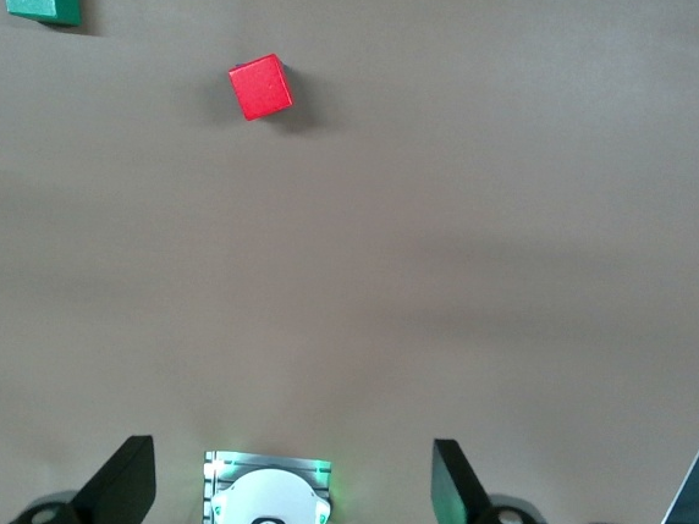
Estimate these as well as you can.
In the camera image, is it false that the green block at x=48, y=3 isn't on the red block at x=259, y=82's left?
yes
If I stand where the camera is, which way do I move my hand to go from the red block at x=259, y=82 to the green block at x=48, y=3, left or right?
left
